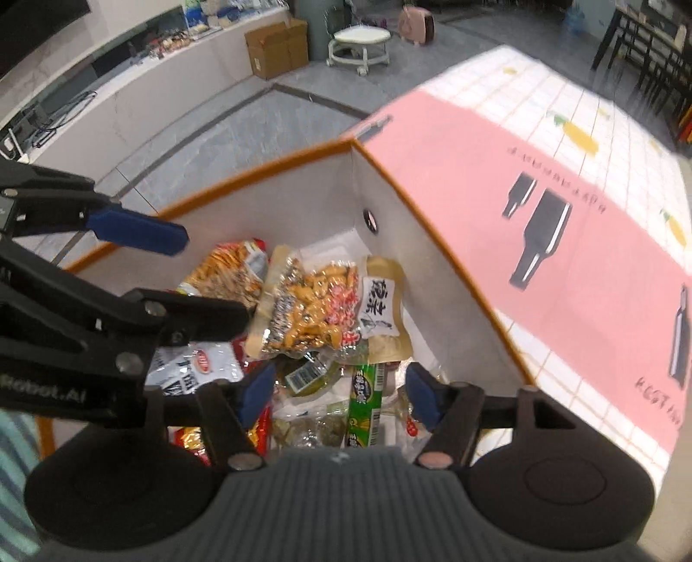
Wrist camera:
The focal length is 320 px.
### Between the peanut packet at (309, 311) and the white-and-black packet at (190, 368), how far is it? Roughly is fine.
4 inches.

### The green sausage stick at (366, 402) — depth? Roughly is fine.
9 inches.

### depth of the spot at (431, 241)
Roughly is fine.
8 inches.

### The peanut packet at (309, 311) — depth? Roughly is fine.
9 inches.

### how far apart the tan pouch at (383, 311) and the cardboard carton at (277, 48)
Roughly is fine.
59 inches.

